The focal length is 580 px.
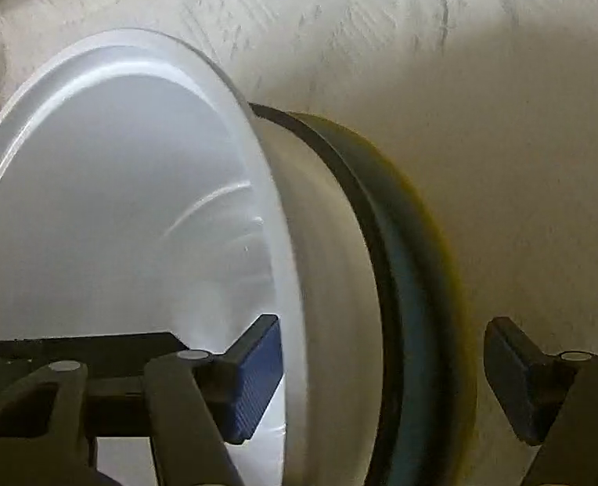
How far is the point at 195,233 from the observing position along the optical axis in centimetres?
16.3

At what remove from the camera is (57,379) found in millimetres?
84

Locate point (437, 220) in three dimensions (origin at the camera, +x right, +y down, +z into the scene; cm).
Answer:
(4.7, -0.8, 19.4)

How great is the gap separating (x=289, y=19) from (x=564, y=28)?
143mm

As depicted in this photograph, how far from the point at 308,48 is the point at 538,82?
0.12 m

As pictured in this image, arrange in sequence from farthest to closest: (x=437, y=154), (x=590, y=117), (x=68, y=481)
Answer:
(x=437, y=154), (x=590, y=117), (x=68, y=481)

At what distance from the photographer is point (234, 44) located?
0.985ft

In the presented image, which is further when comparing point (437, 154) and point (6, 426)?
point (437, 154)

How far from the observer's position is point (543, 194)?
17.0 centimetres

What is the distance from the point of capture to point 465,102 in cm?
19.8

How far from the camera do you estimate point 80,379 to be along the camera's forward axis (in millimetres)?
85

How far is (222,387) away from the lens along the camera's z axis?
0.10 m

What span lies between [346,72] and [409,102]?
1.55 inches

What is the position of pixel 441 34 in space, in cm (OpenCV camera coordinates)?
(5.5, -8.2, 21.3)

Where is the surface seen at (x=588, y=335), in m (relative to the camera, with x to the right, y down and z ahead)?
(0.082, 0.028, 0.150)

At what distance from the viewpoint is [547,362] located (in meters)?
0.09

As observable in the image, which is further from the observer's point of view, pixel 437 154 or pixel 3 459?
pixel 437 154

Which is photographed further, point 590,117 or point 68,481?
point 590,117

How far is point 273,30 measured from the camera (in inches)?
11.08

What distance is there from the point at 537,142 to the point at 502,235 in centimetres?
3.3

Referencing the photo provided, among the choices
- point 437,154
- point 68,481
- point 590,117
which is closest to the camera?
point 68,481

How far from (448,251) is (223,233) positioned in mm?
75

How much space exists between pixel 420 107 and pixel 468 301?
7.8 cm
